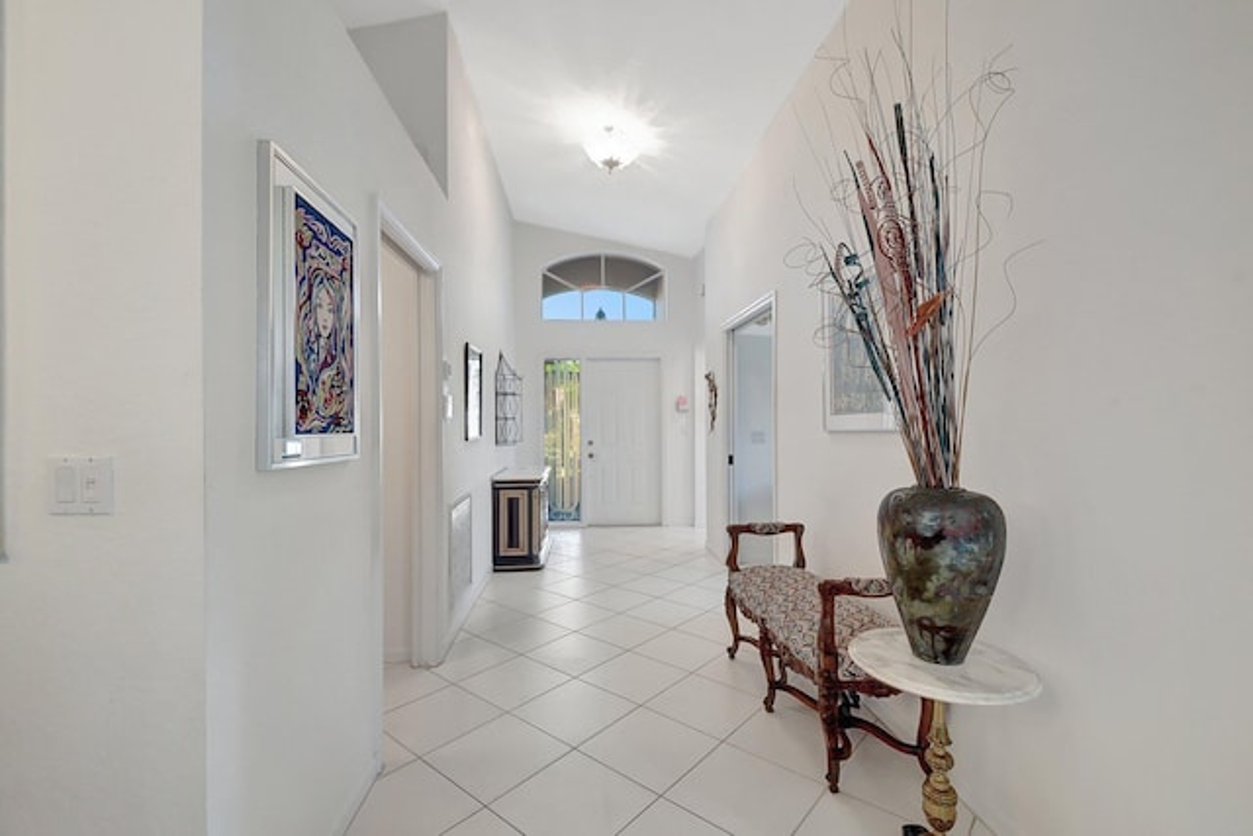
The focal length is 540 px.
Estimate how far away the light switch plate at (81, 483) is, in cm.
106.8
